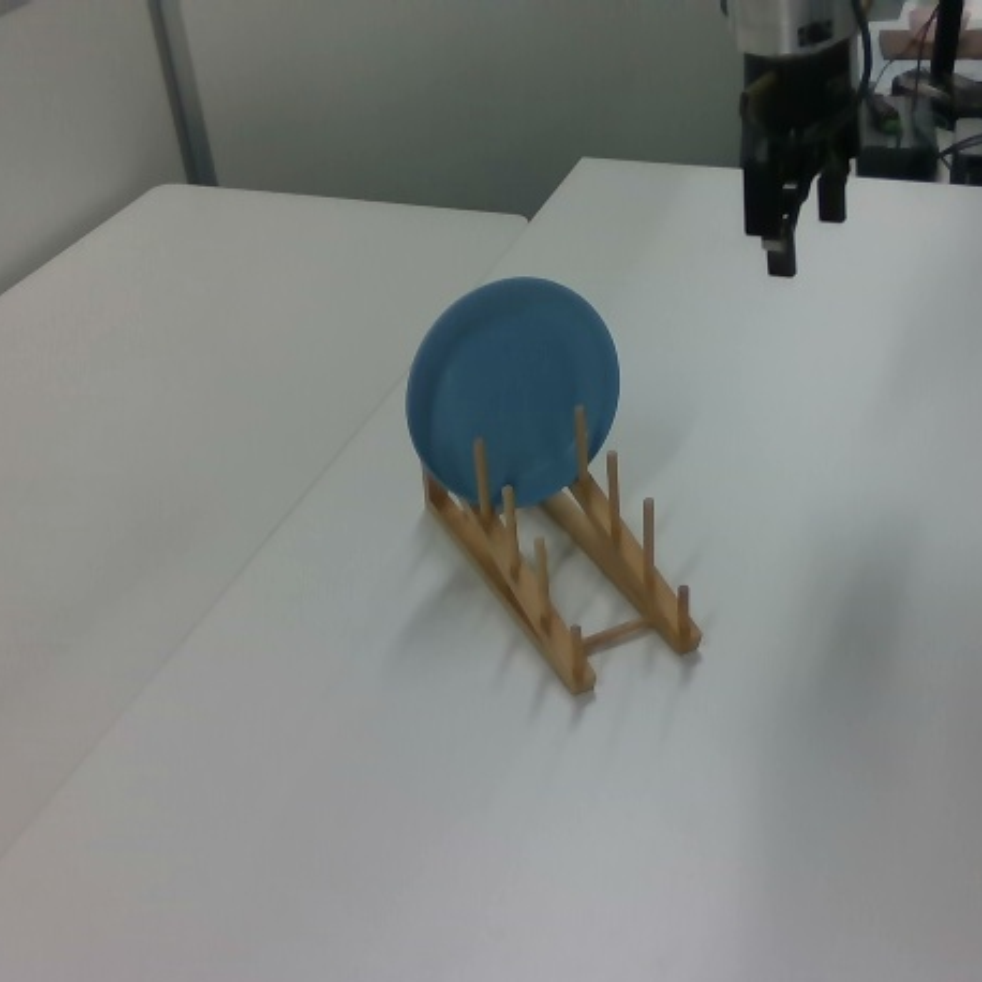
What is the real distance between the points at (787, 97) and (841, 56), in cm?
4.5
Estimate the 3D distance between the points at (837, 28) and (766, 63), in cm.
5.8
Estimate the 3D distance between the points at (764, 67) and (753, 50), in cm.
1.9
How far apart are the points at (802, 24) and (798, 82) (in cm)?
4.3
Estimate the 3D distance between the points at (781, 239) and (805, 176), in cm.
4.8
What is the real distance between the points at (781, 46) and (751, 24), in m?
0.026
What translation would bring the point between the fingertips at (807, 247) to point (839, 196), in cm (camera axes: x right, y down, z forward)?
2.7, -4.3, 0.6
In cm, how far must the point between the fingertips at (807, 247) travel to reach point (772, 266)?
5.6
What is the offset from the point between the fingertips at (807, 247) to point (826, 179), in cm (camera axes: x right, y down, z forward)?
1.7, -5.6, 0.4
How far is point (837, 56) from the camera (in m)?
0.927
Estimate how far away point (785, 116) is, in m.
0.946
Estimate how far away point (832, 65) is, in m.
0.924
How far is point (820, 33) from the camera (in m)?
0.892
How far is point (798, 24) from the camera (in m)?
0.896
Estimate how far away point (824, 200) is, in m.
1.062
